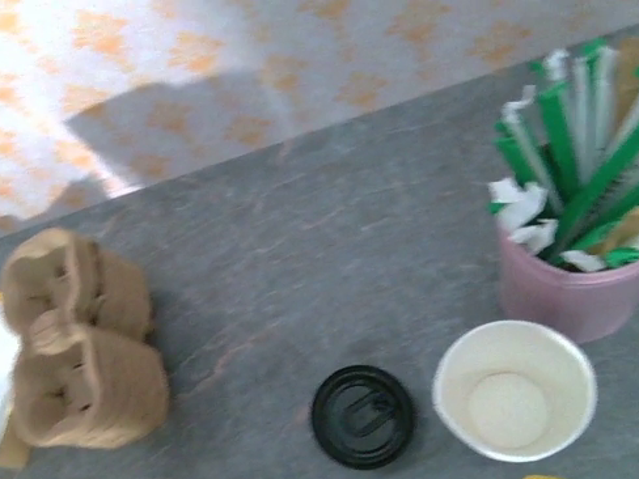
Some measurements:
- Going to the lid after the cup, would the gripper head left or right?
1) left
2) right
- 1
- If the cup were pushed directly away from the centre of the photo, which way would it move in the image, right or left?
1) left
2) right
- 2
